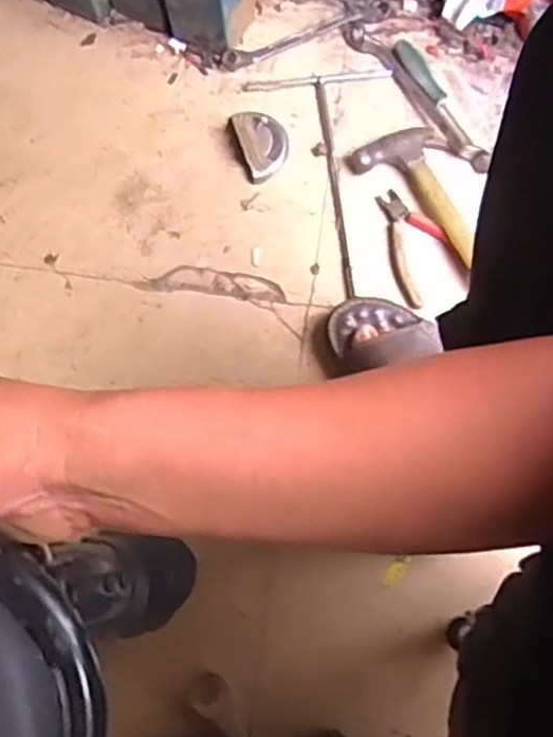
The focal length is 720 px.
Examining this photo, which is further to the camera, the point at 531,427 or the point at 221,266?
the point at 221,266

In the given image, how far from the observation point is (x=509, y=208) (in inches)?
14.58

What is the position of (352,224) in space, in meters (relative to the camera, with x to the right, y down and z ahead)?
(0.094, -0.176, 0.869)

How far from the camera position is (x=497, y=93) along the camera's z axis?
0.919 m

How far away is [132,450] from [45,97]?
77.3 centimetres

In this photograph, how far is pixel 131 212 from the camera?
2.852 feet

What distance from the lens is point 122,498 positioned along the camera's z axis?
0.949 feet

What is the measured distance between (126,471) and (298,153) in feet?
2.260

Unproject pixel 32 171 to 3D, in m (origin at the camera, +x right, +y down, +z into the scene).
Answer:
(-0.295, -0.240, 0.890)

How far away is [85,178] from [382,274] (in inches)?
14.96

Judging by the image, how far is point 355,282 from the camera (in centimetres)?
85.9

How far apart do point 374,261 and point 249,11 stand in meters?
0.381

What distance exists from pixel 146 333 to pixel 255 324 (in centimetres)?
12.7

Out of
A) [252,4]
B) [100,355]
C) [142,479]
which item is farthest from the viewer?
[252,4]

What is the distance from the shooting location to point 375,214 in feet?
2.861

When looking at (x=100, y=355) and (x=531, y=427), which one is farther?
(x=100, y=355)

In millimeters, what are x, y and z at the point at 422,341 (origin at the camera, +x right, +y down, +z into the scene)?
(157, -30, 765)

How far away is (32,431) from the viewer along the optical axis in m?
0.272

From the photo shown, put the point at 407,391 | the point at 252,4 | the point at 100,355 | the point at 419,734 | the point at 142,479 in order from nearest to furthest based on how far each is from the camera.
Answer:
1. the point at 142,479
2. the point at 407,391
3. the point at 419,734
4. the point at 100,355
5. the point at 252,4

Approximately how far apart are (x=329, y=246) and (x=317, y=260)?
0.022m

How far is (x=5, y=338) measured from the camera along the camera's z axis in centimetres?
84.5

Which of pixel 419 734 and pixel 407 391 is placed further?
pixel 419 734

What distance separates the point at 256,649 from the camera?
2.440ft
